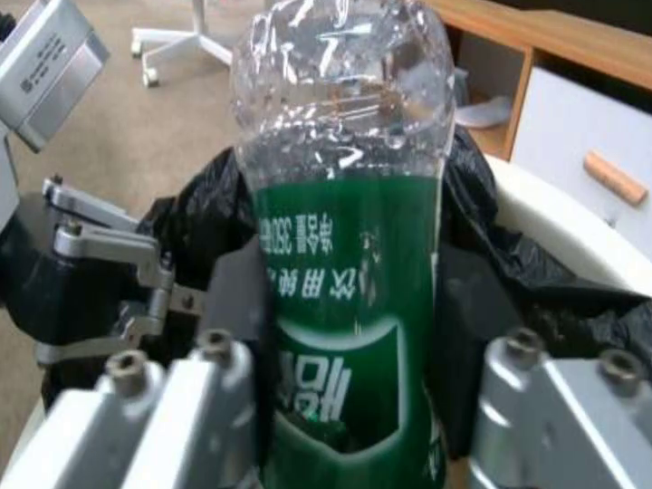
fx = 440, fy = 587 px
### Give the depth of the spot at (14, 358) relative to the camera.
About 721 millimetres.

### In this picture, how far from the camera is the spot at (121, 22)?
About 2435 millimetres.

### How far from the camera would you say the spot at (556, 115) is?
About 944 millimetres.

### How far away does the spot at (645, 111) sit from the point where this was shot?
About 809 millimetres.

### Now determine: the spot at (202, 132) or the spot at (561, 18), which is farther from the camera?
The spot at (202, 132).

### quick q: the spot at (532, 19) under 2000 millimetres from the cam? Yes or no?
Yes.

